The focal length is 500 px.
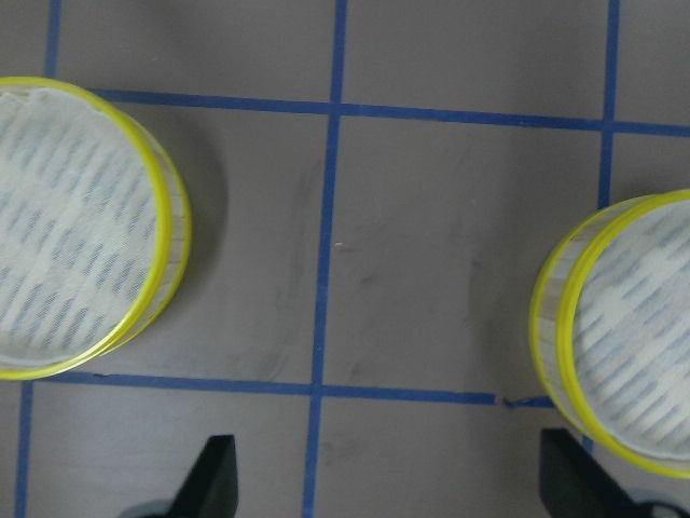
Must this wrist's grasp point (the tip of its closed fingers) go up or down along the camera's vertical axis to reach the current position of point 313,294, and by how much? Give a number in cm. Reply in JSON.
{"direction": "up", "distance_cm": 2.7}

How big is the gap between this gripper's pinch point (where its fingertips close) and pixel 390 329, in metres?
0.265

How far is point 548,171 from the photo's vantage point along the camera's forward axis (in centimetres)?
42.6

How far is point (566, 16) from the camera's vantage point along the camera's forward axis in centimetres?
42.4

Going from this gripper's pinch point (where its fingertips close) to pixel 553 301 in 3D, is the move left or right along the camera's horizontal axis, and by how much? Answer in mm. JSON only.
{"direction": "right", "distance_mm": 146}

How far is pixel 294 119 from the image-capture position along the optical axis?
1.378ft

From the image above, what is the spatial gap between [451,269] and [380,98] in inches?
6.16

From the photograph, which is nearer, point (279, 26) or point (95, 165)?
point (95, 165)

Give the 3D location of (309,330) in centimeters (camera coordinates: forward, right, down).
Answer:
(42.2, -3.5, 6.4)

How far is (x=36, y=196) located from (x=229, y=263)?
0.155 meters

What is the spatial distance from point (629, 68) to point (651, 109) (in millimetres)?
40

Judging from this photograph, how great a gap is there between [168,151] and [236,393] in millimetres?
211

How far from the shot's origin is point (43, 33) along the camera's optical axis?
1.356 feet

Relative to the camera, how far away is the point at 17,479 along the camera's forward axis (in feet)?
1.372

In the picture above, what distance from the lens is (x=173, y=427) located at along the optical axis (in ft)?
1.380

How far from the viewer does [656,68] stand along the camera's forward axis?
426 millimetres

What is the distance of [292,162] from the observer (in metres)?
0.420

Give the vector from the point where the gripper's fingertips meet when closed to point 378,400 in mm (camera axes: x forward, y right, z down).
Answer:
(265, 12, 64)

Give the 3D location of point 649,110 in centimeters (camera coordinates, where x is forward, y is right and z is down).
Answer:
(42.7, 25.6, -12.5)

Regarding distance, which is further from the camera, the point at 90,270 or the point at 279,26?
the point at 279,26

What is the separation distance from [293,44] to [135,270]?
0.226m

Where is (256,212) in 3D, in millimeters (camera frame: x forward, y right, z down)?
(420, -81, -37)

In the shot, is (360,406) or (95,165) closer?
(95,165)

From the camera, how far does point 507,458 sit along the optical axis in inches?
16.84

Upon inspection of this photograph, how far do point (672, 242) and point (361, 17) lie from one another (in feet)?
1.034
